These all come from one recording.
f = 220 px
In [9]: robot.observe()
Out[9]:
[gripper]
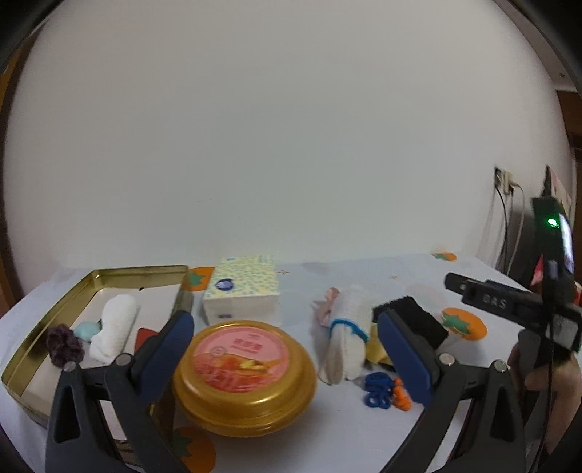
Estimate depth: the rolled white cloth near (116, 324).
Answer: about 19.3 centimeters
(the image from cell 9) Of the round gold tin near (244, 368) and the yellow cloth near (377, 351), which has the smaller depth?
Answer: the round gold tin
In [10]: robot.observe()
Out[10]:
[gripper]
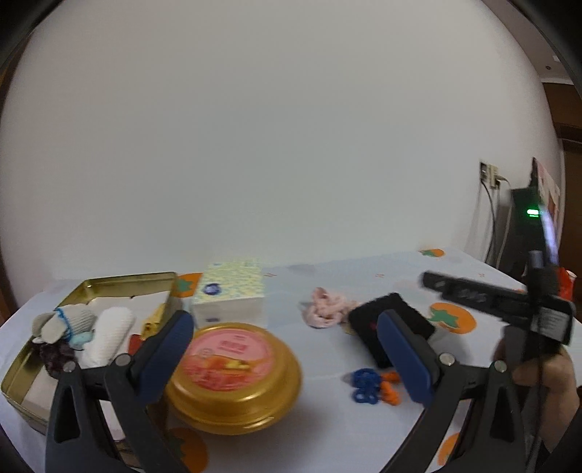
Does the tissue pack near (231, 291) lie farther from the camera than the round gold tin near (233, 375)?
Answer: yep
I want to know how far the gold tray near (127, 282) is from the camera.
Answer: about 30.2 centimeters
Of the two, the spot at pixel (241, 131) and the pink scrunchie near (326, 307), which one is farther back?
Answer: the spot at pixel (241, 131)
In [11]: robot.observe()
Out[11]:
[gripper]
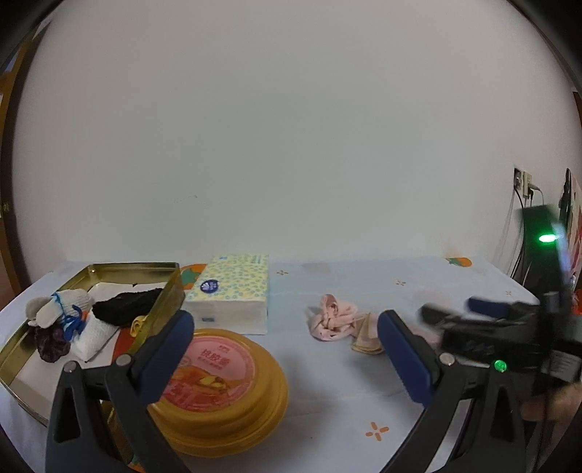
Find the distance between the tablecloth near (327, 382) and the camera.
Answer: about 18.0 centimeters
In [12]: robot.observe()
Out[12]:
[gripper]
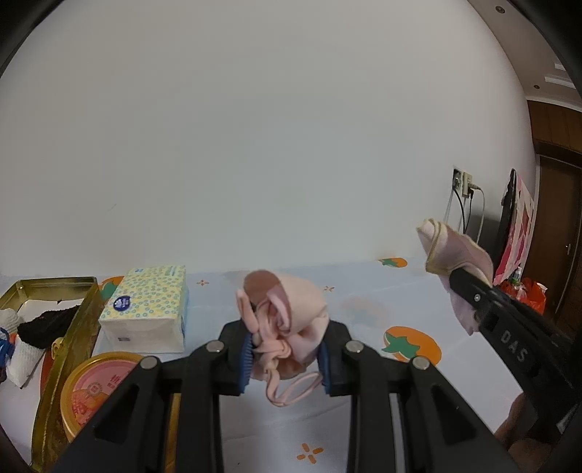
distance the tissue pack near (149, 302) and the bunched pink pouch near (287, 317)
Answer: about 18.2 centimeters
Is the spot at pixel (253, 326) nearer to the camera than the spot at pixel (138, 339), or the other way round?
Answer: the spot at pixel (253, 326)
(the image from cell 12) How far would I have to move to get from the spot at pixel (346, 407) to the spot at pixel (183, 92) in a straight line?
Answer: about 46.7 centimeters
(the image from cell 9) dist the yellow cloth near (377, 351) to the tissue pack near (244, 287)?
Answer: about 16.4 centimeters
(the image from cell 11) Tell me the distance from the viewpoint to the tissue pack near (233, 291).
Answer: about 23.7 centimeters
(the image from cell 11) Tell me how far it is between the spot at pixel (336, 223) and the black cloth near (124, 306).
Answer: about 37.2 centimeters
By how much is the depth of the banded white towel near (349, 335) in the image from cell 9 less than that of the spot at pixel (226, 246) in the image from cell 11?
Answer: 21.7 centimeters
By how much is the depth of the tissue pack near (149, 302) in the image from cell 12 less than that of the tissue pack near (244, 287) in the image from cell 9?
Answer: 6.0 centimeters
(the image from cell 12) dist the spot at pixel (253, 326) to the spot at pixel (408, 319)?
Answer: about 29.5 centimeters
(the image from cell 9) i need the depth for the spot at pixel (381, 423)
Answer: about 13.1 centimeters
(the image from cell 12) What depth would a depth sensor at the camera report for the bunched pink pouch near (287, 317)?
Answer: about 8.8 centimeters
